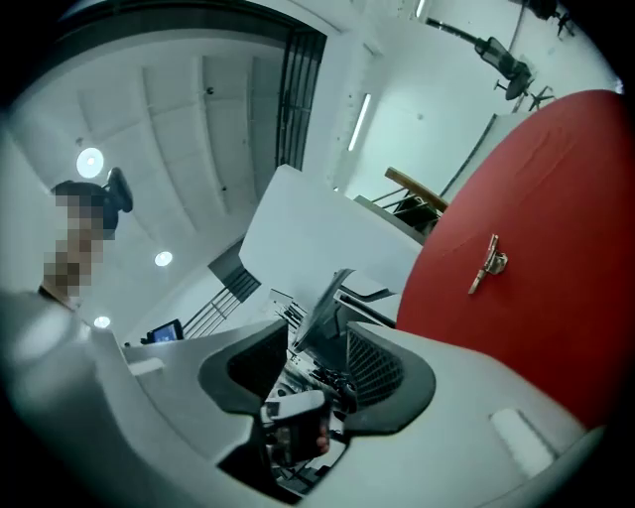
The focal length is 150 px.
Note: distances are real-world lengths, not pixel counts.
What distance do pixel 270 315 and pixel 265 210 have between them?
2.914 meters

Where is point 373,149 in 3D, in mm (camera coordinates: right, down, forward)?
(1374, -2527, 3201)

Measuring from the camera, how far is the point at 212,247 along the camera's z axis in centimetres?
430.8

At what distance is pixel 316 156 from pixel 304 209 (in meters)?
2.270

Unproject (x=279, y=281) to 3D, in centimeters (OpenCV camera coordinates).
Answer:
(-62.1, 48.9, 230.3)

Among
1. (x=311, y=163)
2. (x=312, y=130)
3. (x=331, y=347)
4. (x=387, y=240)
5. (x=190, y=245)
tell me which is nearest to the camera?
(x=331, y=347)

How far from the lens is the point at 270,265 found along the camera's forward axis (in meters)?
2.251

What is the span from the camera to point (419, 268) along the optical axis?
26.62 inches

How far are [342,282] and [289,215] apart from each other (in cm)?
93.2

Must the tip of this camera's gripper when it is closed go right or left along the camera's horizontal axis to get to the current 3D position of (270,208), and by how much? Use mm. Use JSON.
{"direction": "left", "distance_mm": 555}

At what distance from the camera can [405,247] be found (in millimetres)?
1086

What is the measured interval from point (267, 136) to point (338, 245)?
4.452 m

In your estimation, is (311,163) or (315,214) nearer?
(315,214)

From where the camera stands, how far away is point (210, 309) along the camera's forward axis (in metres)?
3.595

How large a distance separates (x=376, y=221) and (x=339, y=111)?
106.80 inches

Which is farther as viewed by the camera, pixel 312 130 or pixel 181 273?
pixel 181 273

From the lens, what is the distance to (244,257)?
2.743m

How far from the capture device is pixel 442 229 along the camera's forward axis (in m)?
0.629

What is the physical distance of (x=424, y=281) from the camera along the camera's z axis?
1.875 feet

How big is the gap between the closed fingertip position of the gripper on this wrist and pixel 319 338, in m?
0.802

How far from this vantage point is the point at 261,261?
93.72 inches

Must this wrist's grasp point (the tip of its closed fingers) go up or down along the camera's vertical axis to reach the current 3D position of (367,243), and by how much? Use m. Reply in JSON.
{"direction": "up", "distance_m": 0.112}

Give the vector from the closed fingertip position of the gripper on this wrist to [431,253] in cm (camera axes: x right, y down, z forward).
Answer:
(55.9, -3.8, 52.8)

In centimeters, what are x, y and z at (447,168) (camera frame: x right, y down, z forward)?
(299.3, -190.5, 255.4)

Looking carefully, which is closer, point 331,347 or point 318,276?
point 331,347

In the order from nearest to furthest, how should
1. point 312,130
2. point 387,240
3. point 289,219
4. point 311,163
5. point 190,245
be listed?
point 387,240 < point 289,219 < point 312,130 < point 311,163 < point 190,245

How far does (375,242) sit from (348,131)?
3227mm
